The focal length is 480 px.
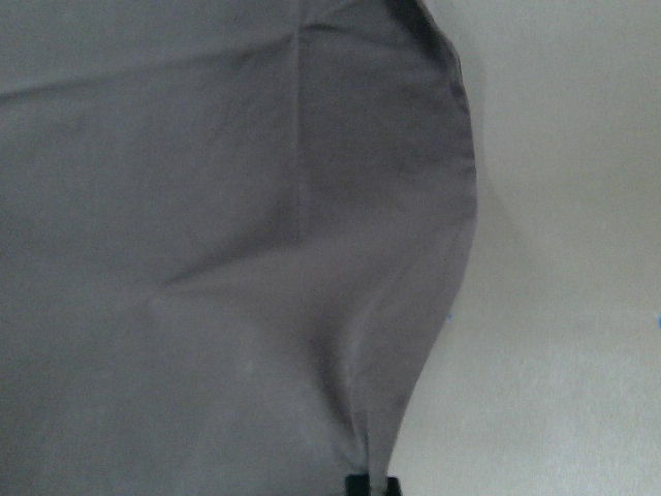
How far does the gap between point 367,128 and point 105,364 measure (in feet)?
0.788

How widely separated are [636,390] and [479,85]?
0.204m

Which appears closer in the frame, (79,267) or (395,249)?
(395,249)

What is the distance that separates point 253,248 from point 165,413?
129 mm

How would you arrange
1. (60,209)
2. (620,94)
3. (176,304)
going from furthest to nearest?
1. (60,209)
2. (176,304)
3. (620,94)

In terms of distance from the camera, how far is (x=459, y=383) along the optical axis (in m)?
0.306

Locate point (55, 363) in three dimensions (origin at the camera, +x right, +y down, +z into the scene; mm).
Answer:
(-194, 82, 334)

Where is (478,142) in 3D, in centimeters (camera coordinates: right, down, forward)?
(9.0, -6.4, 29.4)

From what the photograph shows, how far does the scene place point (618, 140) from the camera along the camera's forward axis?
27.4 cm

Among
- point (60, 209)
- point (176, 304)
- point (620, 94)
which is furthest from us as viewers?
point (60, 209)

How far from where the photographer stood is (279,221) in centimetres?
31.2

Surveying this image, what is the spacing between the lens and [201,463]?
0.321 metres

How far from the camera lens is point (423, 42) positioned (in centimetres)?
30.7

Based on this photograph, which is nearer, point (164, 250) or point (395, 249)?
point (395, 249)

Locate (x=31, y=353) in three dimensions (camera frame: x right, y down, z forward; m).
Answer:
(-0.211, 0.076, 0.335)

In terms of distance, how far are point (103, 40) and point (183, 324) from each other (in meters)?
0.215

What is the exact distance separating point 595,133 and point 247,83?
222 mm

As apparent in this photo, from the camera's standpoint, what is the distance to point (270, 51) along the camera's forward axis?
32.6cm

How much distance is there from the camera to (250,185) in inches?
12.67

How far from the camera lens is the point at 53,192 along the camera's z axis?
345 millimetres

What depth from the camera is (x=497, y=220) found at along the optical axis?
0.964 ft

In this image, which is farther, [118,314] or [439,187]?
[118,314]

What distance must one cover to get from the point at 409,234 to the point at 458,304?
0.054m
